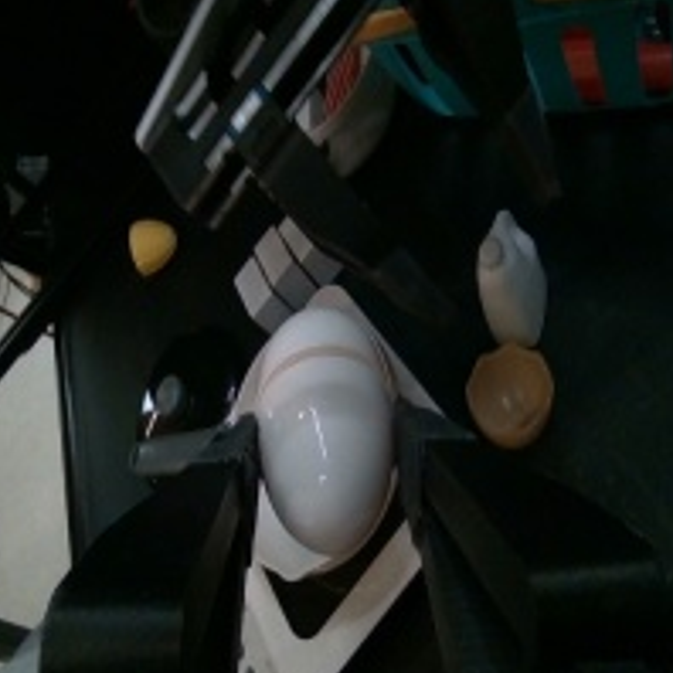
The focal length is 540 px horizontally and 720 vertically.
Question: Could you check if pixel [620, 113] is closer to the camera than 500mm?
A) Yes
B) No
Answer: A

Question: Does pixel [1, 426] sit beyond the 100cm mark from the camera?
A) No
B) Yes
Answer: B

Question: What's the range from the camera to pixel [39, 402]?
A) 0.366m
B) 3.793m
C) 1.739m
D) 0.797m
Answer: C

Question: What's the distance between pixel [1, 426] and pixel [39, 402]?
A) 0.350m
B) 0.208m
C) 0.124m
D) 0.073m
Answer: B

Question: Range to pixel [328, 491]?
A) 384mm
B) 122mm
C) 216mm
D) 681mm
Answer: B

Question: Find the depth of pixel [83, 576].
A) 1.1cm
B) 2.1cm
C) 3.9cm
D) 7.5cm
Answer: D

